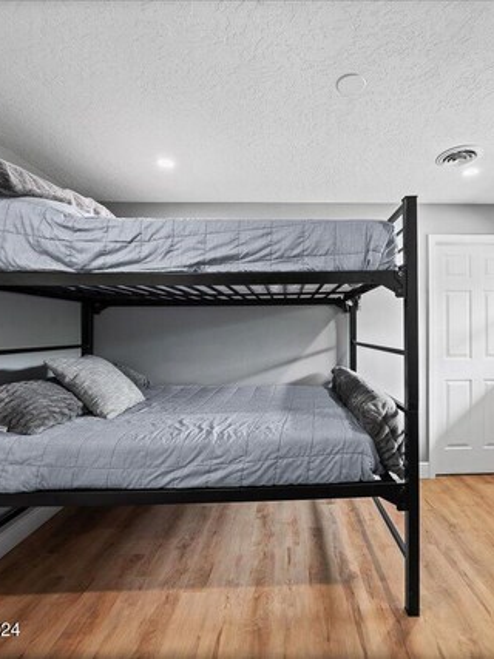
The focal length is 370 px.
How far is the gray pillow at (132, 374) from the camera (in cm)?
268.6
